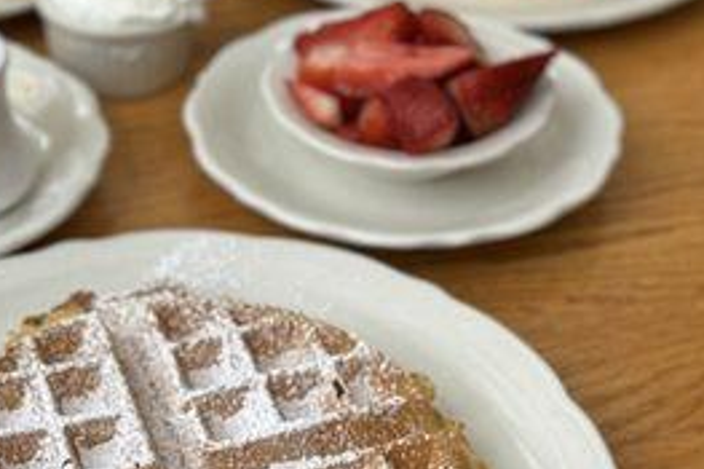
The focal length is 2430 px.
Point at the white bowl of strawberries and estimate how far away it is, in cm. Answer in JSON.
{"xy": [408, 89], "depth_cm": 99.6}
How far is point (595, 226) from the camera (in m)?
1.01
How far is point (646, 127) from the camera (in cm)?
106.9
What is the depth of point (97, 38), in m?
1.06
